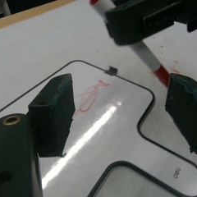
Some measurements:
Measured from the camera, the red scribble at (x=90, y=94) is 26.3 centimeters away.
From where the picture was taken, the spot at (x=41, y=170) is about 18.5 centimeters away.
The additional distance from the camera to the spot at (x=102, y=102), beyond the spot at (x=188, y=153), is 5.2 centimeters.
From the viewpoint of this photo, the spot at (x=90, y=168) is 18.6 centimeters away.
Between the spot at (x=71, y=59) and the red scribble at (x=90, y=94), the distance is 10.4 centimeters.
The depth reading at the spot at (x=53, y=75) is 29.4 centimeters.
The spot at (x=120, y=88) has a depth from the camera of 27.3 centimeters.
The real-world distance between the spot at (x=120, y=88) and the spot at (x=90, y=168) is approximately 13.1 centimeters.
